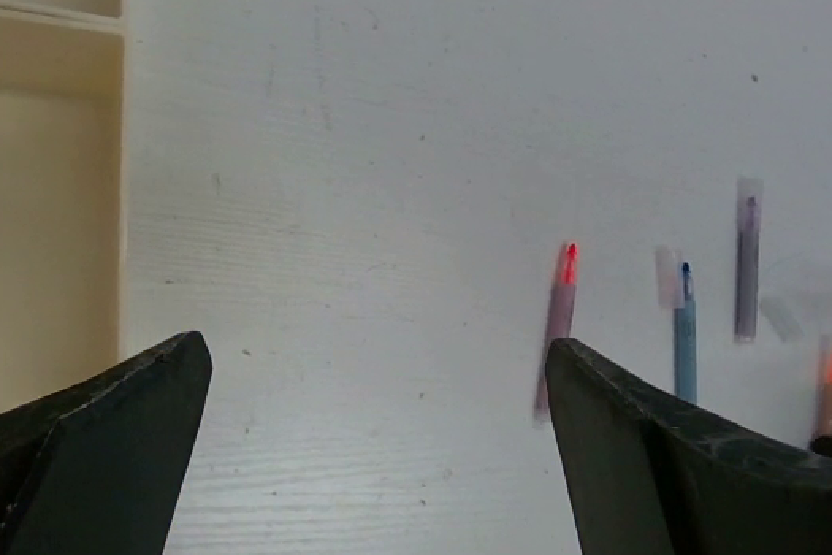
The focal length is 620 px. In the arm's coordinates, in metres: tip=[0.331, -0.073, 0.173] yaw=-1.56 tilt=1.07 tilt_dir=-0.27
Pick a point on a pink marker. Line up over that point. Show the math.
Pink marker: pixel (564, 283)
Going straight down, the gripper lands at: (234, 352)
Offset right in the image ≈ 0.189 m
Offset up in the image ≈ 0.042 m
Image right, in the arm's axes = (cos(yaw), sin(yaw)) = (cos(-1.56), sin(-1.56)) = (0.011, -1.000)
Image up, in the arm's axes = (-sin(yaw), cos(yaw)) = (1.000, 0.011)
Move = offset right × image right + offset up × image up = 0.189 × (0.011, -1.000) + 0.042 × (1.000, 0.011) = (0.044, -0.189) m
New position = tip + move = (0.331, -0.073) + (0.044, -0.189) = (0.375, -0.262) m
Length of the move = √(0.044² + (-0.189)²) = 0.194 m
Lined up before the move (within 0.02 m)? 0.194 ≥ 0.02, so no
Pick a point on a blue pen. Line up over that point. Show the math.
Blue pen: pixel (685, 330)
Going straight down, the gripper lands at: (234, 352)
Offset right in the image ≈ 0.289 m
Offset up in the image ≈ 0.016 m
Image right, in the arm's axes = (cos(yaw), sin(yaw)) = (cos(-1.56), sin(-1.56)) = (0.011, -1.000)
Image up, in the arm's axes = (-sin(yaw), cos(yaw)) = (1.000, 0.011)
Move = offset right × image right + offset up × image up = 0.289 × (0.011, -1.000) + 0.016 × (1.000, 0.011) = (0.019, -0.289) m
New position = tip + move = (0.331, -0.073) + (0.019, -0.289) = (0.350, -0.362) m
Length of the move = √(0.019² + (-0.289)²) = 0.290 m
Lined up before the move (within 0.02 m)? 0.290 ≥ 0.02, so no
